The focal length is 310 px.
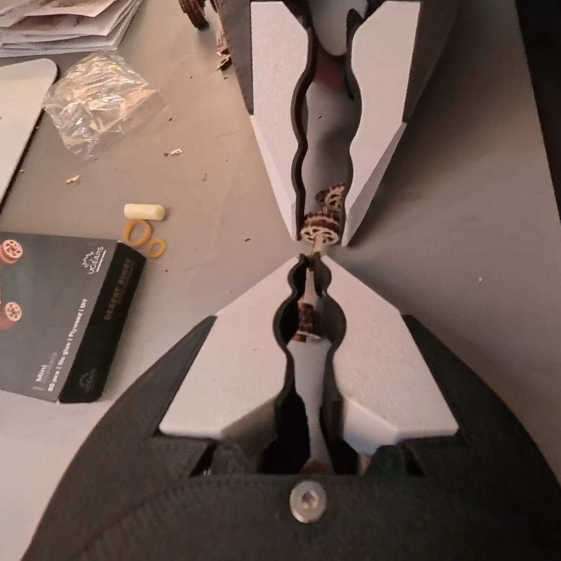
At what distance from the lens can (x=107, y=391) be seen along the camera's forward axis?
0.614 ft

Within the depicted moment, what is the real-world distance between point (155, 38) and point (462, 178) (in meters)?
0.301

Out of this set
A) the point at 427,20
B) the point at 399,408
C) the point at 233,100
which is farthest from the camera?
the point at 233,100

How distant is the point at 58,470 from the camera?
0.588ft

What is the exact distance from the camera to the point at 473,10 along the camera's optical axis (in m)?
0.202

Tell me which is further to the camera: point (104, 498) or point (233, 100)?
point (233, 100)

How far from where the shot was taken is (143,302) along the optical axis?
20.2 cm

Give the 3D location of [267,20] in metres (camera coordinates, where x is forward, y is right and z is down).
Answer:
(0.130, -0.004, -0.106)

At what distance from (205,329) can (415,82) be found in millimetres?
128

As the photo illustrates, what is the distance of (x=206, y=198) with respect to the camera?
0.708ft

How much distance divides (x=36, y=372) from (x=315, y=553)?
0.189 metres

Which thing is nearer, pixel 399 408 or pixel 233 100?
pixel 399 408

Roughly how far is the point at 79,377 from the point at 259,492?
16.4cm

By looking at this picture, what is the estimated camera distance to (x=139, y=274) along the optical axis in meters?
0.209

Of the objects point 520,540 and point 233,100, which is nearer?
point 520,540

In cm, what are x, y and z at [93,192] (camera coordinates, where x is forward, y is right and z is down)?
(25.1, -14.0, -6.6)

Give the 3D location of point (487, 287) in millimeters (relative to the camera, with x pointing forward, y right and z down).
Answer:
(141, 103, 4)

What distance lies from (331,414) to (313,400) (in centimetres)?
8.0

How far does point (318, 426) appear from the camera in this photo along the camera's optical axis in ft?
0.473

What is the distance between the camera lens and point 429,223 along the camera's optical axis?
0.162 metres

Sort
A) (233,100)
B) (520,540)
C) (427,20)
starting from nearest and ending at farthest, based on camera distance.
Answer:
(520,540) → (427,20) → (233,100)

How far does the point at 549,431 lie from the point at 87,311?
23.3 centimetres

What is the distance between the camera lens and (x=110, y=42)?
1.016 ft
